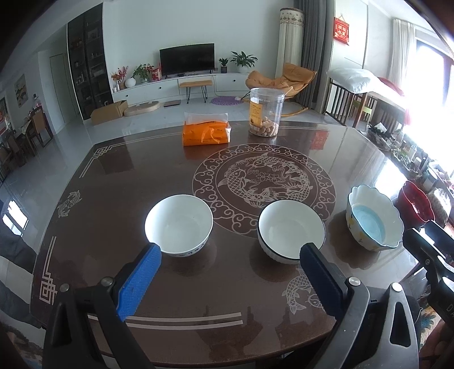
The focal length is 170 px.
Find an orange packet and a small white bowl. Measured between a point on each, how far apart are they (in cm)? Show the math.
Orange packet: pixel (213, 132), depth ≈ 50.6 cm
Small white bowl: pixel (178, 223), depth ≈ 29.9 cm
Offset in the image plane ≈ 24.4 cm
Depth offset = 50.6 - 29.9 = 20.7 cm
Straight-line distance = √(offset in the image plane² + depth offset²) = √(24.4² + 20.7²) = 32.0 cm
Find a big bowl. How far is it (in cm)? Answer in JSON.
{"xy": [374, 222], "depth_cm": 31.0}
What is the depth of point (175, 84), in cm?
224.7
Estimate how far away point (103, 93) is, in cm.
202.9
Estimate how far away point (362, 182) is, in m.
0.422
